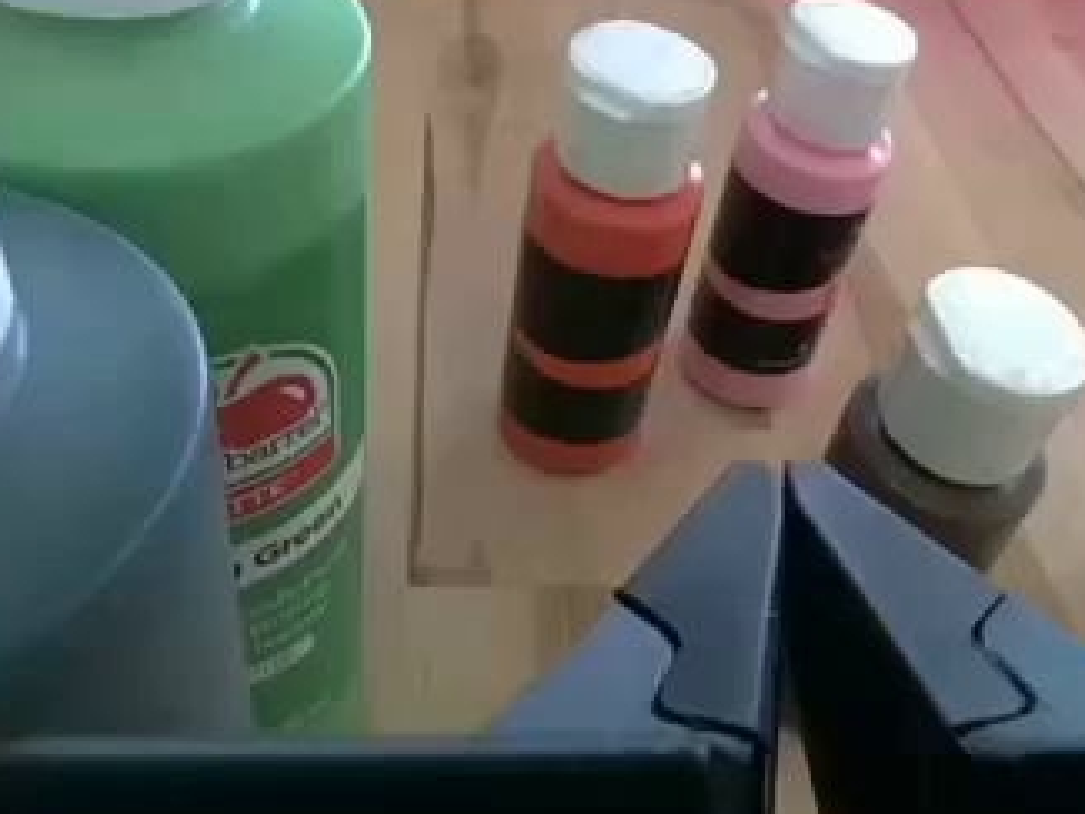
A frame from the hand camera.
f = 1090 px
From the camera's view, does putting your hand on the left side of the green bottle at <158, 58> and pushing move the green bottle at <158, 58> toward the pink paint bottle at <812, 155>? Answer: Yes
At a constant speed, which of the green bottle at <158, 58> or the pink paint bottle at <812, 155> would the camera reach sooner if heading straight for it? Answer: The green bottle
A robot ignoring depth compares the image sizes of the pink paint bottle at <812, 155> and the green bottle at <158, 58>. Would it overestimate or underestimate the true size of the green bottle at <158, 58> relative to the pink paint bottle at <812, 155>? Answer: Overestimate
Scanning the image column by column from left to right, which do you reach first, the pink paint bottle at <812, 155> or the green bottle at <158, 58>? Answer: The green bottle
